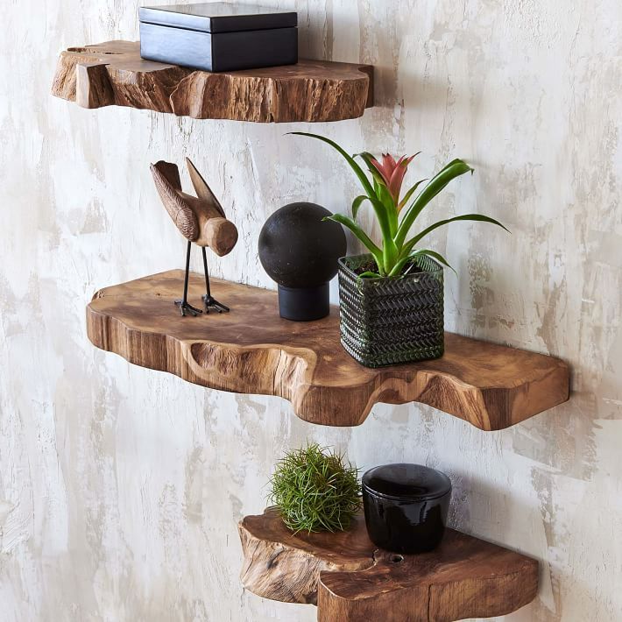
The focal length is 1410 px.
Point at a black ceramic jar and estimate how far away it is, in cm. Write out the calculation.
Location: (406, 506)
Edges: (390, 464), (422, 552)
Size in the image = √((422 − 390)² + (552 − 464)²) = 94 px
True size ≈ 11.1 cm
Distance from the camera = focal length × true size ÷ size in the image = 1410 × 11.1 ÷ 94 = 166.5 cm
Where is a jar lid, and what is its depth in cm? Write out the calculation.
Location: (406, 482)
Edges: (363, 479), (450, 484)
Size in the image = √((450 − 363)² + (484 − 479)²) = 87 px
True size ≈ 10.6 cm
Distance from the camera = focal length × true size ÷ size in the image = 1410 × 10.6 ÷ 87 = 171.8 cm
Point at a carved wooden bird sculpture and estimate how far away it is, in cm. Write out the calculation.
Location: (194, 224)
Edges: (175, 165), (219, 312)
Size in the image = √((219 − 175)² + (312 − 165)²) = 153 px
True size ≈ 18.7 cm
Distance from the camera = focal length × true size ÷ size in the image = 1410 × 18.7 ÷ 153 = 172.3 cm
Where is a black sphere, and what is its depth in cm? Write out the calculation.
Location: (301, 245)
Edges: (265, 270), (337, 222)
Size in the image = √((337 − 265)² + (270 − 222)²) = 87 px
True size ≈ 10.4 cm
Distance from the camera = focal length × true size ÷ size in the image = 1410 × 10.4 ÷ 87 = 168.6 cm
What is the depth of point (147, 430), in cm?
217.1
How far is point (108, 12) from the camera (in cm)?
197.4
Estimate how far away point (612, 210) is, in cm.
155.8
